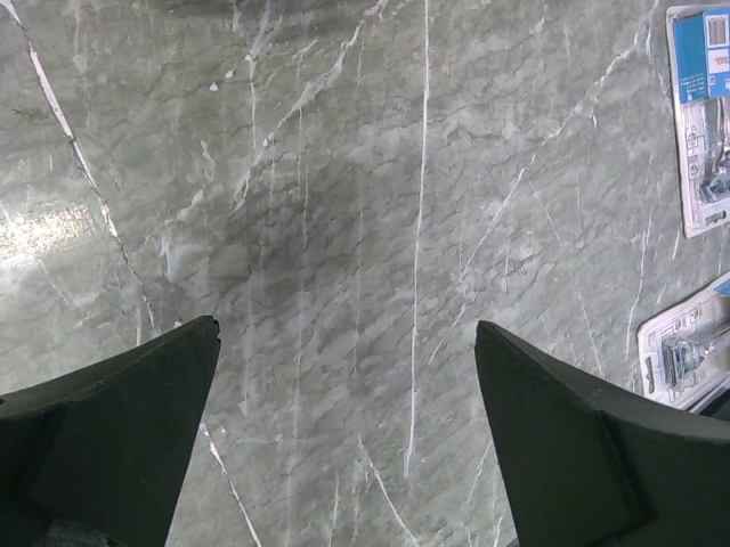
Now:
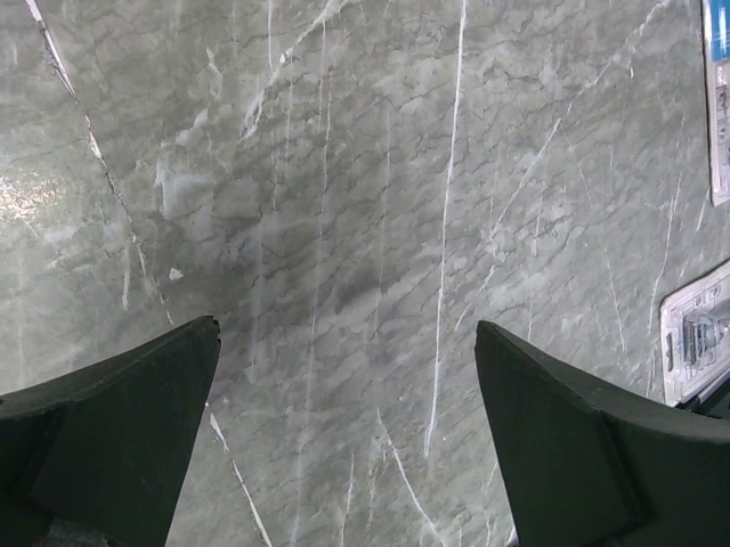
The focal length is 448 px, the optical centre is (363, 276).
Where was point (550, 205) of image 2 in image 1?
[518, 246]
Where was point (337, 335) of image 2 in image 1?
[319, 372]
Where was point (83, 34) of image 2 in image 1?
[103, 141]
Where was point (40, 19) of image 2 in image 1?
[70, 134]
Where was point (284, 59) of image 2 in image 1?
[266, 143]
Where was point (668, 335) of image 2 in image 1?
[648, 359]
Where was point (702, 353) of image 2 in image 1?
[682, 376]
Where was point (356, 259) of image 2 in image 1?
[335, 305]
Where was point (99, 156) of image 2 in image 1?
[116, 235]
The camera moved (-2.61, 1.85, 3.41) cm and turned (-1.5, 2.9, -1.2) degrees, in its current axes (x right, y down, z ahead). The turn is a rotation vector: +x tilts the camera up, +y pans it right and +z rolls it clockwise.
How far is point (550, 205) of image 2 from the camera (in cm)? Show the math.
Match in image 1: (518, 246)
Lens distortion: small
Without the rotation = (518, 246) rotated by (1.5, -2.9, 1.2) degrees = (494, 238)
Parallax in x = 494 - 550 = -56 px
Pixels from centre = 494 - 363 = 131 px
Depth = (focal length * move right - pixels from centre * move ahead) / parallax = (448 * (-2.61) - 131 * 3.41) / (-56) = (-1169.28 - 446.71) / (-56) = -1615.99 / (-56) = 28.9 cm
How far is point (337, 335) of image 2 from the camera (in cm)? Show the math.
Match in image 1: (319, 372)
Lens distortion: small
Without the rotation = (319, 372) rotated by (1.5, -2.9, 1.2) degrees = (294, 359)
Parallax in x = 294 - 337 = -43 px
Pixels from centre = 294 - 363 = -69 px
Depth = (focal length * move right - pixels from centre * move ahead) / parallax = (448 * (-2.61) - (-69) * 3.41) / (-43) = (-1169.28 - (-235.29)) / (-43) = -933.99 / (-43) = 21.7 cm
